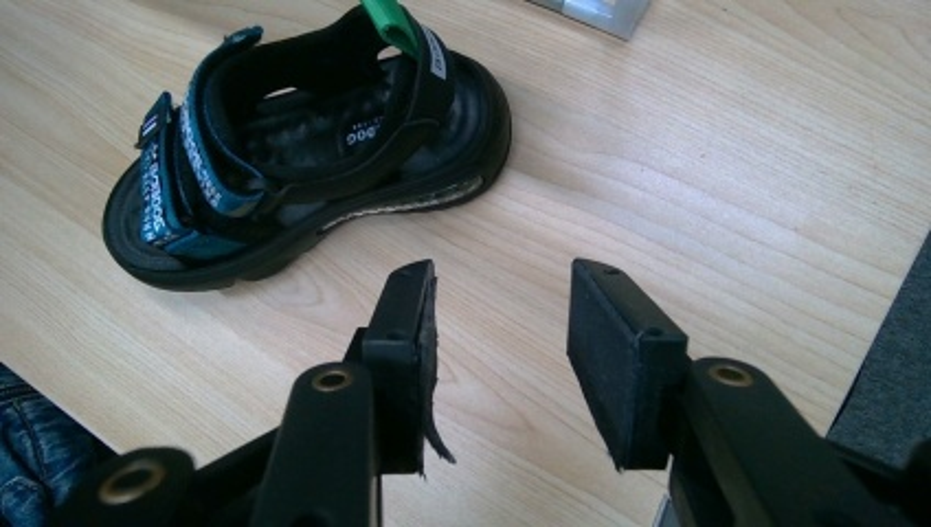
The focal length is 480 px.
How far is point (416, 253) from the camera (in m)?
0.228
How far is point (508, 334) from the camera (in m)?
0.215
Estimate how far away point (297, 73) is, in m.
0.197
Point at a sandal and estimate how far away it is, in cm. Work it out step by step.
Position in the image: (321, 135)
Edge pixels: (107, 209), (482, 66)
Span in pixels = √((482 - 107)² + (209 - 66)²) = 401 px
Real span ≈ 18.0 cm
Distance = focal length × real span / span in pixels = 480 × 18.0 / 401 = 21.5 cm
